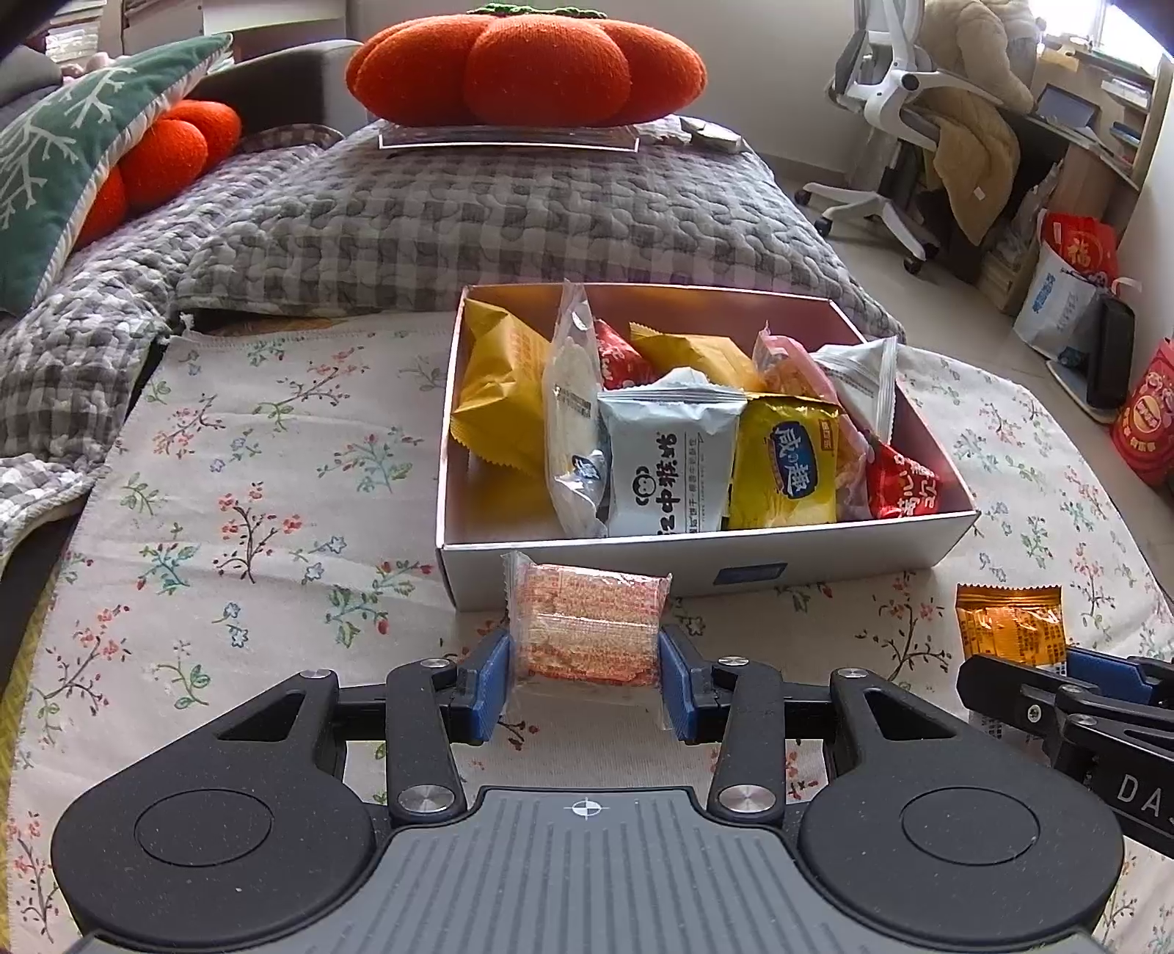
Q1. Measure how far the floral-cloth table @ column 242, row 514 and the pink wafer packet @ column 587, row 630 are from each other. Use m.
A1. 0.205

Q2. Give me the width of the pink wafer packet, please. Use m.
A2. 0.040

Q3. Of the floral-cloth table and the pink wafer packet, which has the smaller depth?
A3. pink wafer packet

